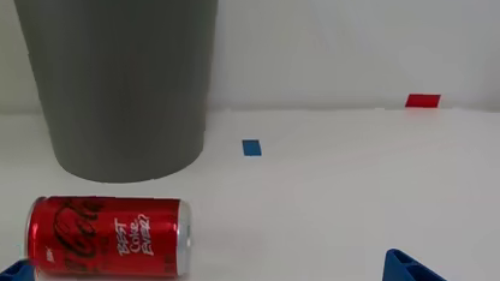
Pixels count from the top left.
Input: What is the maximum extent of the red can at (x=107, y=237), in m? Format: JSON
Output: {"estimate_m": 0.106}
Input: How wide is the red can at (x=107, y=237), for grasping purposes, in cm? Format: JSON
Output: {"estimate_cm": 5.4}
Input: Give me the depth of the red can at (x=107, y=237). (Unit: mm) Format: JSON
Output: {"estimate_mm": 303}
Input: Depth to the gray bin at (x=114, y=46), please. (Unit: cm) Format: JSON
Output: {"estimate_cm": 37.8}
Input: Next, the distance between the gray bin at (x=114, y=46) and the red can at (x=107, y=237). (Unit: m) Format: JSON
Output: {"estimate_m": 0.156}
